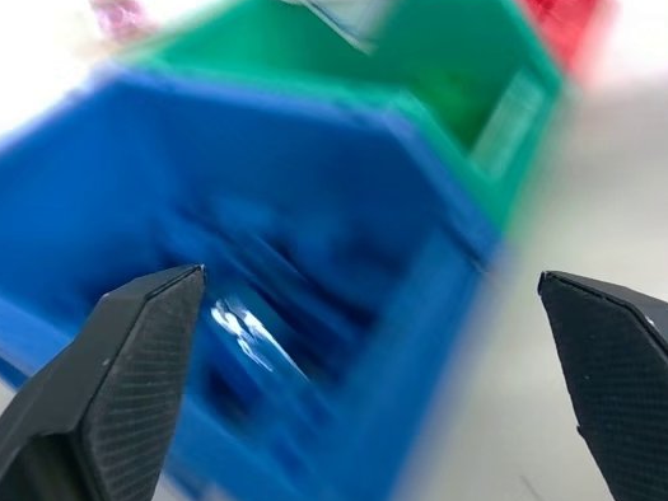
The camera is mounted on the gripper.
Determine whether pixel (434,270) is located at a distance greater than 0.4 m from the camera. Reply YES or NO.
NO
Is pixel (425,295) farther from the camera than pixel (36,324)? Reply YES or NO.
YES
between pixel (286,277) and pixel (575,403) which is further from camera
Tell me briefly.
Ranking pixel (286,277) and pixel (575,403) by depth, the farther comes out as pixel (286,277).
